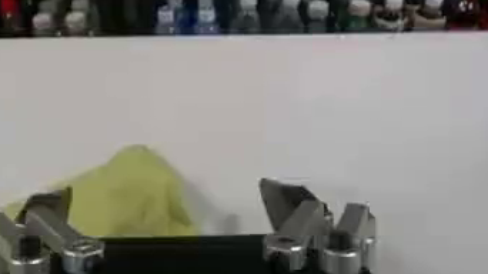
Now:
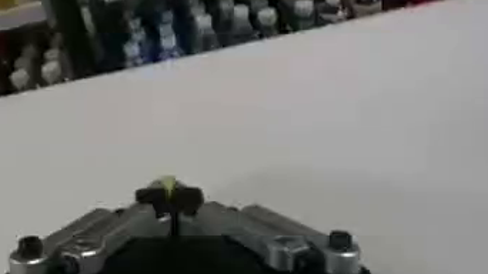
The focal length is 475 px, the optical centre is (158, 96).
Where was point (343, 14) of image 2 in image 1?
[401, 24]
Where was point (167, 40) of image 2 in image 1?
[205, 13]
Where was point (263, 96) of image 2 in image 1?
[328, 102]
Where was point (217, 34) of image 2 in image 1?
[260, 18]
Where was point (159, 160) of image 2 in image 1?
[190, 156]
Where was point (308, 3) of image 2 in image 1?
[365, 4]
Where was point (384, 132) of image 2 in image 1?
[486, 183]
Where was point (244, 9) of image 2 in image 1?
out of view
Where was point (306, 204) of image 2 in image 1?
[377, 261]
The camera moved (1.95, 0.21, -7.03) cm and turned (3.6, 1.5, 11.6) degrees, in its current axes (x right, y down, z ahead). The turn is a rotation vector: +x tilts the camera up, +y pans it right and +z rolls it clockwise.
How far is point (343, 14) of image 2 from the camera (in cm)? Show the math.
Match in image 1: (401, 24)
Lens distortion: small
Corrected for the turn = (401, 24) rotated by (-3.6, -1.5, -11.6) degrees = (367, 10)
Shift in x = 367 − 343 = 24 px
Pixels from centre = 367 − 158 = 209 px
Depth = (focal length × move right − pixels from centre × move ahead) / shift = (475 × 1.95 − 209 × (-7.03)) / 24 = (926.25 − (-1469.27)) / 24 = 2395.52 / 24 = 99.8 cm
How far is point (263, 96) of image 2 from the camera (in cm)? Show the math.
Match in image 1: (328, 102)
Lens distortion: small
Corrected for the turn = (328, 102) rotated by (-3.6, -1.5, -11.6) degrees = (315, 99)
Shift in x = 315 − 263 = 52 px
Pixels from centre = 315 − 158 = 157 px
Depth = (focal length × move right − pixels from centre × move ahead) / shift = (475 × 1.95 − 157 × (-7.03)) / 52 = (926.25 − (-1103.71)) / 52 = 2029.96 / 52 = 39.0 cm
